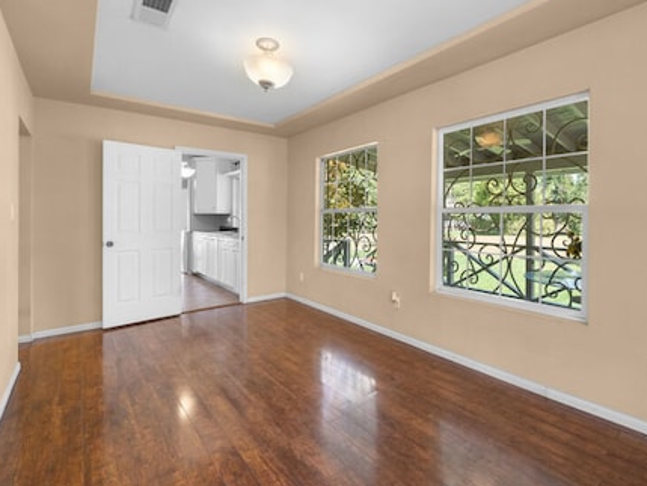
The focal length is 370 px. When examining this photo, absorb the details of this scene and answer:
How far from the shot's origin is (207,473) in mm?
1959

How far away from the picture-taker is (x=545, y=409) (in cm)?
244

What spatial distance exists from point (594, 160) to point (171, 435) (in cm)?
312

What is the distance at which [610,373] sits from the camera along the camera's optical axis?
227 centimetres

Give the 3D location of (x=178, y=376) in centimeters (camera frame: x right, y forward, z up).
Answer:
(-112, 305, -103)

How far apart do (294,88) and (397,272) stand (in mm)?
2201

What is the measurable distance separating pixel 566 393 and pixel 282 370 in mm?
2074

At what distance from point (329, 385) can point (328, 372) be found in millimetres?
239

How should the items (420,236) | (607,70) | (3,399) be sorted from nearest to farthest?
(607,70) < (3,399) < (420,236)

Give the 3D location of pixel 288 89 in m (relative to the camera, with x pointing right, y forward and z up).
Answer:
(-0.35, 3.77, 1.63)

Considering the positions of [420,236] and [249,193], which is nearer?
[420,236]

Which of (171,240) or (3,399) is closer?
(3,399)

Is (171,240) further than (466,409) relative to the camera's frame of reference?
Yes

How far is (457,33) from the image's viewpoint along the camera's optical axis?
252 cm

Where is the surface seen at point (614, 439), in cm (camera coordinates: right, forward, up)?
(167, 210, -111)

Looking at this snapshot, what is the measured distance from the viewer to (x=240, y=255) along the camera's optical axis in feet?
17.7

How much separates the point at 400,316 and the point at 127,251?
3175 millimetres

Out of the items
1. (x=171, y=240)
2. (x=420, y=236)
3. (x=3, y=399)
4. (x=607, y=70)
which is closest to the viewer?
(x=607, y=70)

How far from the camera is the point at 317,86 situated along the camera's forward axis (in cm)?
369

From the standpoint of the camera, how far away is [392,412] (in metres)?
2.46

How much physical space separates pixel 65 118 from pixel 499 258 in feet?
15.2

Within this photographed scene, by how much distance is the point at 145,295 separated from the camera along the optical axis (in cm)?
453

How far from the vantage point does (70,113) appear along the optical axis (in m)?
4.08
